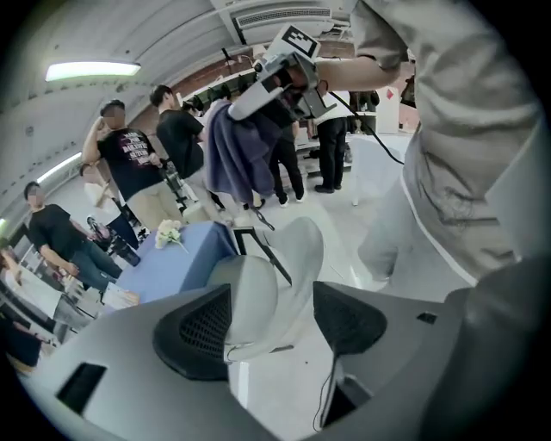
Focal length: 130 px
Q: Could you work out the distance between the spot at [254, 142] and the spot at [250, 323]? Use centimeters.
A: 61.0
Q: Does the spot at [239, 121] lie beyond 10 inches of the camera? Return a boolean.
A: False
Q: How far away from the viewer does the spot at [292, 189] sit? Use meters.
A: 2.056
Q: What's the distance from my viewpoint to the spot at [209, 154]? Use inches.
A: 6.6
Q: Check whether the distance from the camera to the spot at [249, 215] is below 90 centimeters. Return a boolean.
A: False
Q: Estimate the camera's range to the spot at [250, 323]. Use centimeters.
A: 45.2
